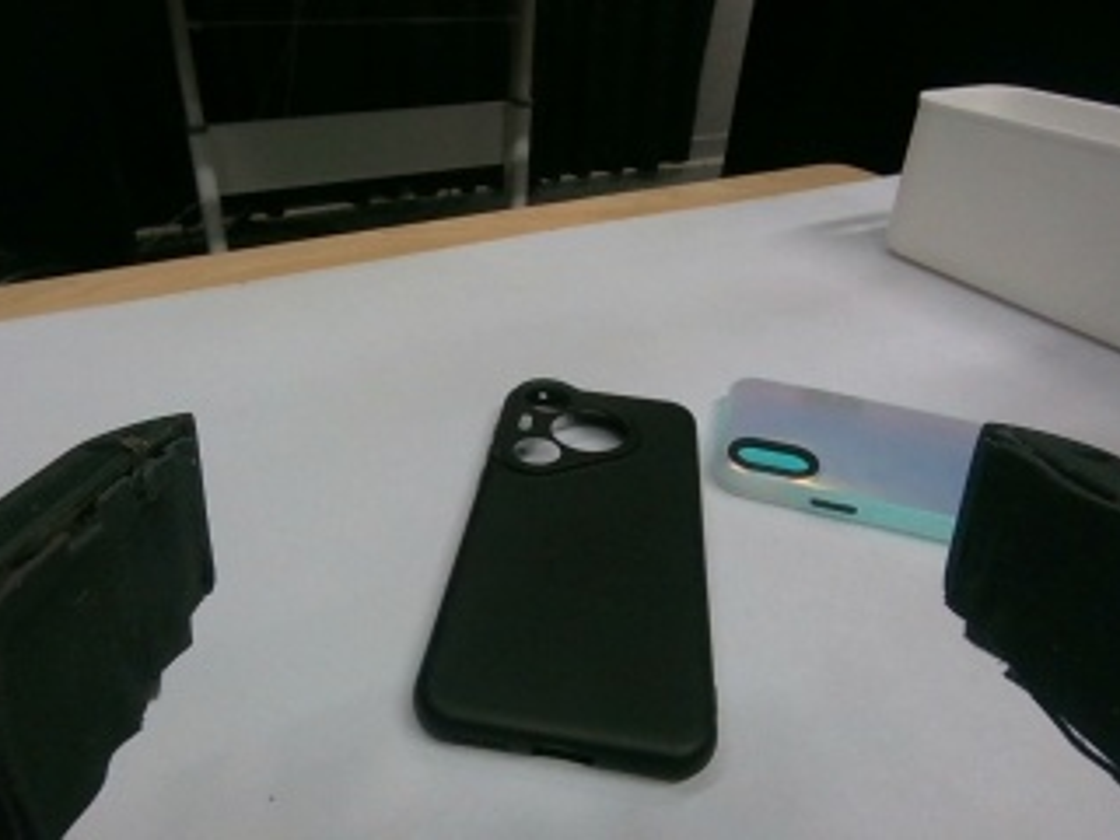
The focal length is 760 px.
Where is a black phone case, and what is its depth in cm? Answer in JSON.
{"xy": [575, 579], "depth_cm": 22.8}
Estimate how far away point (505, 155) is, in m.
1.913
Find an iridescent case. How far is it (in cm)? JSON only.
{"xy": [852, 460], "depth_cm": 28.9}
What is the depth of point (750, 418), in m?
0.308
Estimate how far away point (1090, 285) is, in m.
0.389
